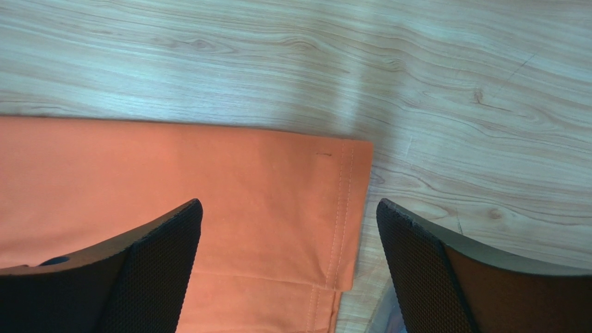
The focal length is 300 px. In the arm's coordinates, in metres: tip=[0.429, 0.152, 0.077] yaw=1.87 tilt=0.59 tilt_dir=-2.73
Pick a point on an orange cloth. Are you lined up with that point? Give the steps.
Orange cloth: at (97, 175)
Where the gripper would land: (299, 165)
Gap right in the picture ≈ -0.153 m
Gap up in the picture ≈ -0.010 m
Picture right, in the arm's axes = (cos(yaw), sin(yaw)) = (cos(1.87), sin(1.87)) = (-0.295, 0.956)
Picture up, in the arm's axes = (-sin(yaw), cos(yaw)) = (-0.956, -0.295)
Move = gap right × picture right + gap up × picture up = -0.153 × (-0.295, 0.956) + (-0.010) × (-0.956, -0.295) = (0.055, -0.143) m
Target = tip + move = (0.429, 0.152) + (0.055, -0.143) = (0.484, 0.009) m
Length of the move = √(0.055² + (-0.143)²) = 0.153 m
Lined up (within 0.02 m)? 0.153 ≥ 0.02, so no
